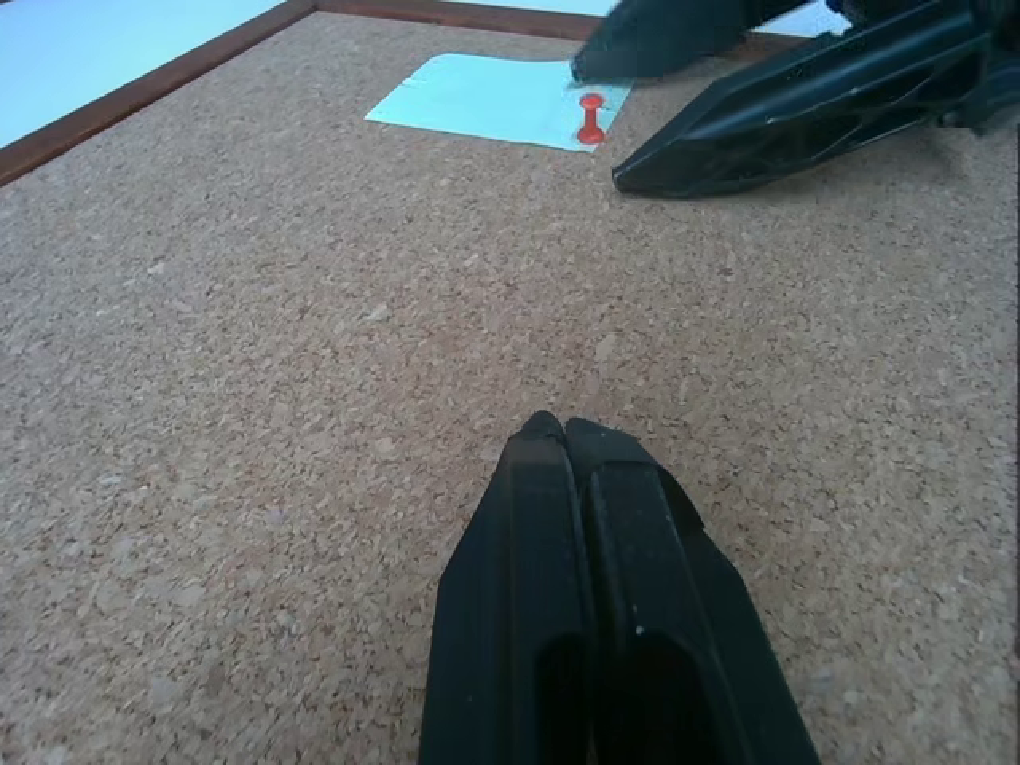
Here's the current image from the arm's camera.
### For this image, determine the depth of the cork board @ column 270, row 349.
around 5 in

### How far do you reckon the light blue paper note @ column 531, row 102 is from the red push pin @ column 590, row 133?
around 1 in

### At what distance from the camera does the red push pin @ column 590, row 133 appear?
around 7 in

